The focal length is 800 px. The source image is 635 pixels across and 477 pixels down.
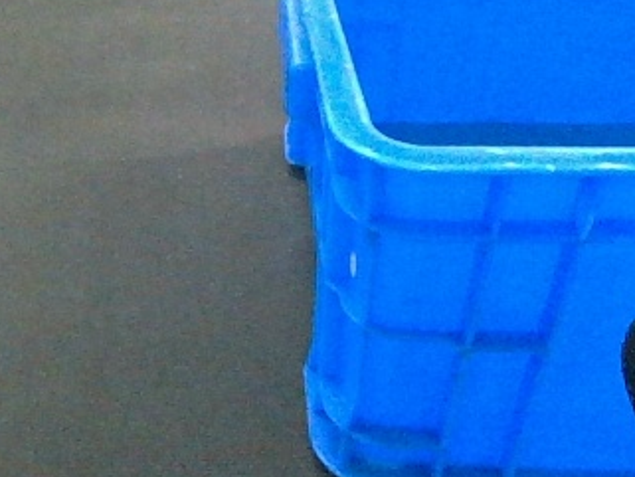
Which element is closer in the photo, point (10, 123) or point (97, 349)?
point (97, 349)

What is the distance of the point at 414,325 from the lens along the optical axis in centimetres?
29.5

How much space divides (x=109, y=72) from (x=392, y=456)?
482 mm

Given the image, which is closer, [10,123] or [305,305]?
[305,305]

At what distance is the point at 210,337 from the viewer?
1.375ft

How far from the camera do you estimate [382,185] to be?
0.835 ft

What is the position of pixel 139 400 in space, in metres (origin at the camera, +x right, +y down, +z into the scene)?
(-0.085, 0.078, 0.382)

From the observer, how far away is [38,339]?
0.409m

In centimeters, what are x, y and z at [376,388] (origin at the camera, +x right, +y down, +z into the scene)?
(2.2, 5.8, 31.8)

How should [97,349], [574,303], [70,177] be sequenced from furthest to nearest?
1. [70,177]
2. [97,349]
3. [574,303]

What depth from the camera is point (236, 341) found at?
41.8 centimetres

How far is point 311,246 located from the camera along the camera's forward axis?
489 mm

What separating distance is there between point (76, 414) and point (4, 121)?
32.3 cm

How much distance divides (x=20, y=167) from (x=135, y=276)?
6.34 inches

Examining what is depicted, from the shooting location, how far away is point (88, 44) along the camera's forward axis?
74.9 cm

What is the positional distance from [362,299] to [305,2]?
0.490ft

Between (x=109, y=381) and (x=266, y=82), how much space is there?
0.372 m

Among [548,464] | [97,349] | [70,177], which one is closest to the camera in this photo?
[548,464]

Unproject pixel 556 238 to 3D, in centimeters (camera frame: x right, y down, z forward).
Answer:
(7.6, -0.1, 26.9)

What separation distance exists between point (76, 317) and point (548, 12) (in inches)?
14.66

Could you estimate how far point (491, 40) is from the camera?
565 millimetres

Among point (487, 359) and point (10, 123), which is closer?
point (487, 359)

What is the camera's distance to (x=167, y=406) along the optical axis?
1.245 ft
